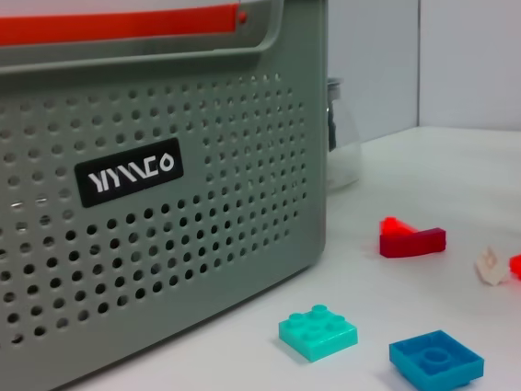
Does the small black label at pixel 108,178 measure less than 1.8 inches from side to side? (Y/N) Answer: Y
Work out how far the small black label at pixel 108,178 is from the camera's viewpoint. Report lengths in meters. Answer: 0.272 meters
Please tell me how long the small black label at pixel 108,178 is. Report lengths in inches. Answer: 2.2 inches
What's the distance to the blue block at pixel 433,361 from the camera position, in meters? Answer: 0.275 meters
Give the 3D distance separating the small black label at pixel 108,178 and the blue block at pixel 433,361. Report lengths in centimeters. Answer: 18.1 centimeters
